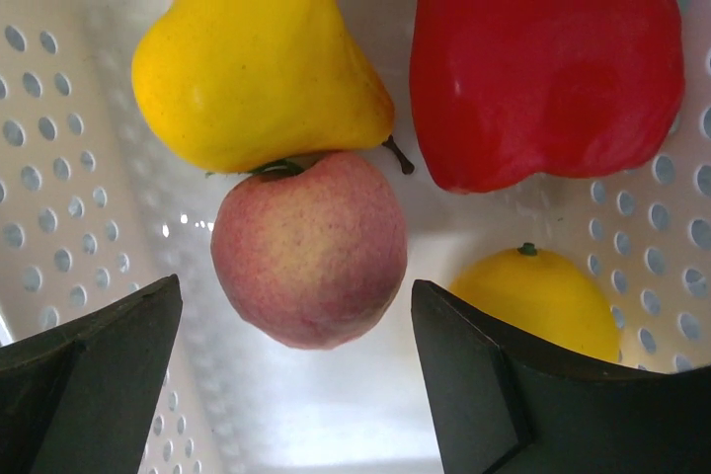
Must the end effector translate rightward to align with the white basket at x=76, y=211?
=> No.
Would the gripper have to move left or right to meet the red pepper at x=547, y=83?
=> right
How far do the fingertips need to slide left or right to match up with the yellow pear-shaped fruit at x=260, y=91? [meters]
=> 0.009 to the left
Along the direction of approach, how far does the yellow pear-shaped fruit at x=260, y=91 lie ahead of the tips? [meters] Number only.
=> 0.024
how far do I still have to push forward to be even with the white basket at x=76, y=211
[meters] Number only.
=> 0.027
